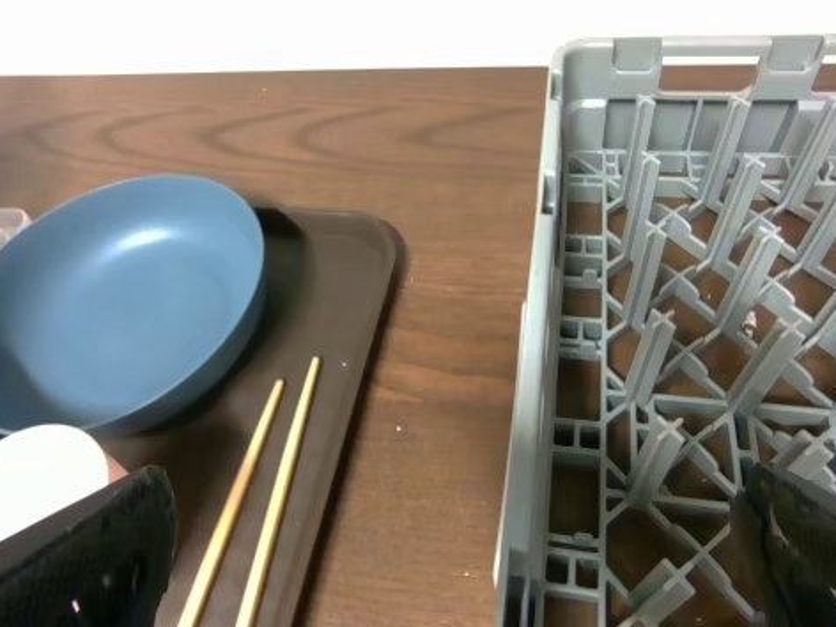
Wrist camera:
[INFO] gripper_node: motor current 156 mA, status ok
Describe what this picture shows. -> A wooden table holds a dark tray with a bowl, a pair of chopsticks and a white round item on it, next to an empty plastic dish rack, with dark gripper fingers at the bottom edge.
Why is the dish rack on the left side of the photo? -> The dish rack is actually on the right side of the photo.
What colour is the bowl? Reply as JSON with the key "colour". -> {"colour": "blue"}
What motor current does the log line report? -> 156 mA
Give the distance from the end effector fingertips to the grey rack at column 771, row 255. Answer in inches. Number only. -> 9.8
